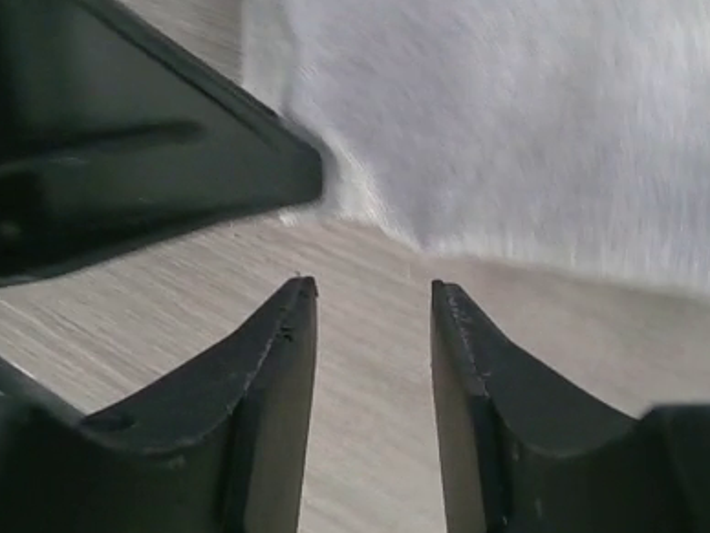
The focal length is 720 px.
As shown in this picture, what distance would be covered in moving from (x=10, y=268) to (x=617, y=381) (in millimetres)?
173

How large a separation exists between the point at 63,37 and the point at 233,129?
4.1 centimetres

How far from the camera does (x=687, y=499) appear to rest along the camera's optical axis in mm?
33

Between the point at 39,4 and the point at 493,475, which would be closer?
the point at 493,475

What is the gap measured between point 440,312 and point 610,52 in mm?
113

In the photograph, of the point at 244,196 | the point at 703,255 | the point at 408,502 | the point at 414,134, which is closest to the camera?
the point at 244,196

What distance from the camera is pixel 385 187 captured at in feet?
0.749

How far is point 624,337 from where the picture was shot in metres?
0.219

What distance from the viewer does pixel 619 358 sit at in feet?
0.726

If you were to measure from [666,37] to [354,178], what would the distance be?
10.1 cm

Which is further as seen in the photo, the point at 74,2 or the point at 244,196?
the point at 244,196

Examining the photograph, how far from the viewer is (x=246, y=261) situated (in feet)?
0.909

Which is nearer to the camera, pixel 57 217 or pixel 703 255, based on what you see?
pixel 57 217

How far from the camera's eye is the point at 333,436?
278mm

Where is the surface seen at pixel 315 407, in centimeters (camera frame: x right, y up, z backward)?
(-1.5, -5.3, -27.9)

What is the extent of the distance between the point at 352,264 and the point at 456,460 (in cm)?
16.6

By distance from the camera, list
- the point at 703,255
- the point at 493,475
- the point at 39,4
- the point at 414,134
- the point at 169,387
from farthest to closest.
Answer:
the point at 414,134, the point at 703,255, the point at 39,4, the point at 169,387, the point at 493,475

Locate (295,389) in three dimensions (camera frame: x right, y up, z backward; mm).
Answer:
(-9, -18, -111)

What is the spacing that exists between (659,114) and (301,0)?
121 millimetres

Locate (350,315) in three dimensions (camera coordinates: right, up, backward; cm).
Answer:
(-0.1, -1.7, -26.2)

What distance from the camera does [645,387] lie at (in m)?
0.220

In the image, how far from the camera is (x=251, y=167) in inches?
6.75

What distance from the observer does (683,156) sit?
195 mm
